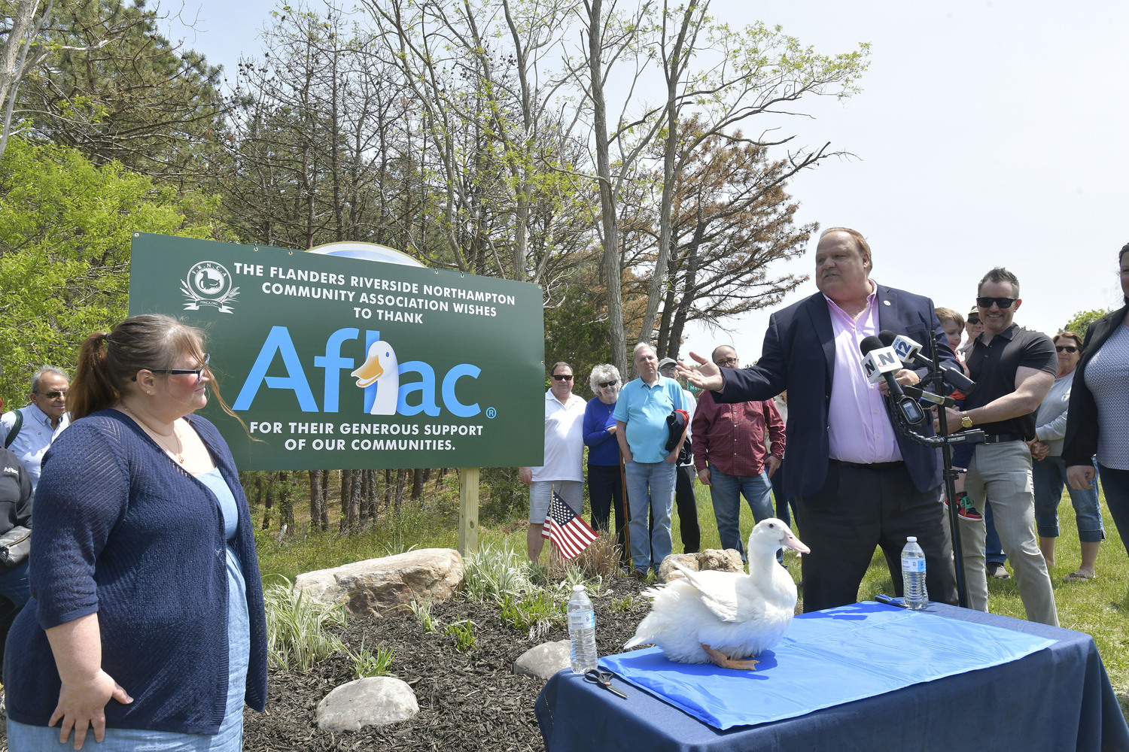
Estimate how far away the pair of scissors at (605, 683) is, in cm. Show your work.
Edge pixels: (583, 674), (627, 697)
Physical size across the line of sight ≈ 14.4 cm
Apparent size = √((627 − 583)² + (697 − 674)²) = 50 px
Focal length ≈ 640 px
Depth = focal length × physical size / apparent size = 640 × 14.4 / 50 = 184.3 cm
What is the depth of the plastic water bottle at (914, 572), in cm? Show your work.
Edge pixels: (911, 536), (916, 609)
Physical size across the line of sight ≈ 29.3 cm
Apparent size = √((916 − 911)² + (609 − 536)²) = 73 px
Depth = focal length × physical size / apparent size = 640 × 29.3 / 73 = 256.9 cm
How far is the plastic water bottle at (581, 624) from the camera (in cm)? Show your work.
Edge pixels: (576, 584), (584, 674)
Physical size across the line of sight ≈ 28.5 cm
Apparent size = √((584 − 576)² + (674 − 584)²) = 90 px
Depth = focal length × physical size / apparent size = 640 × 28.5 / 90 = 202.7 cm
